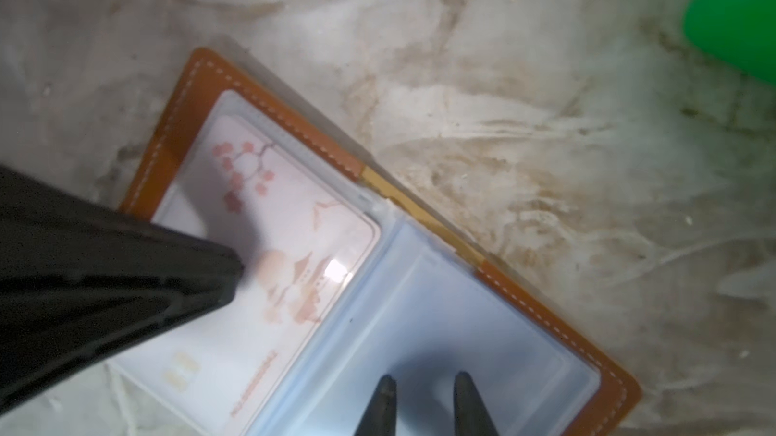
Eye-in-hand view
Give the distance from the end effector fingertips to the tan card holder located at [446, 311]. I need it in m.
0.022 m
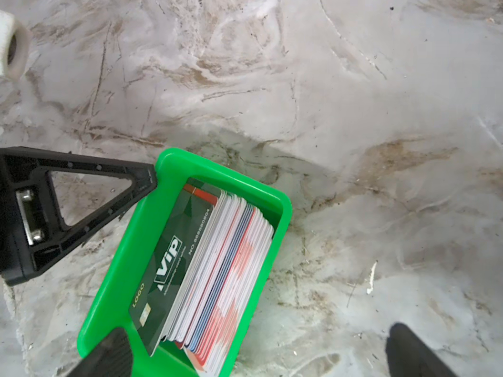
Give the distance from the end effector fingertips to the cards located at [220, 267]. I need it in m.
0.090 m
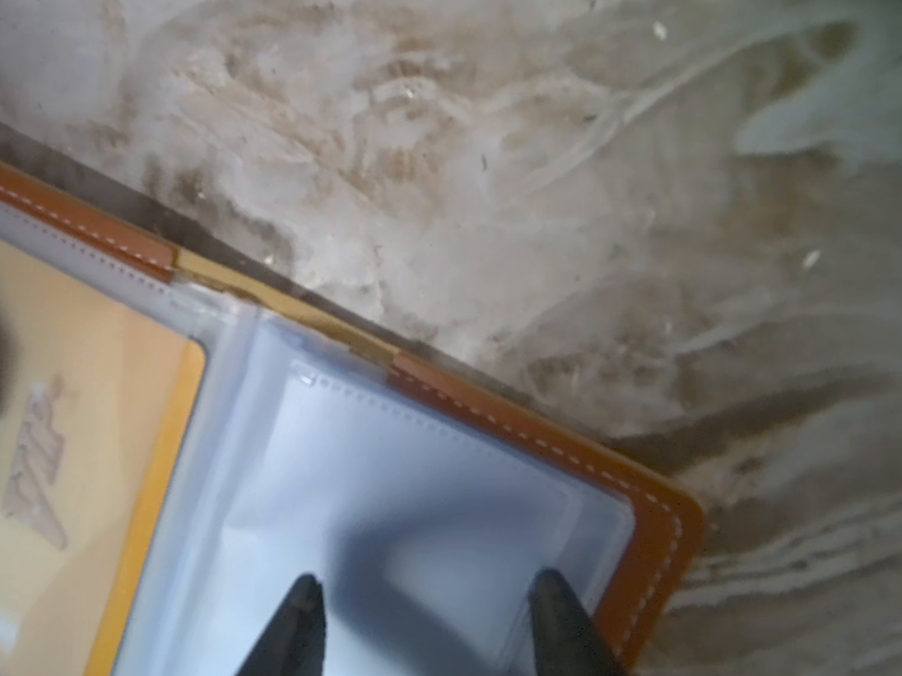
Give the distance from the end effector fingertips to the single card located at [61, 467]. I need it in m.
0.074 m
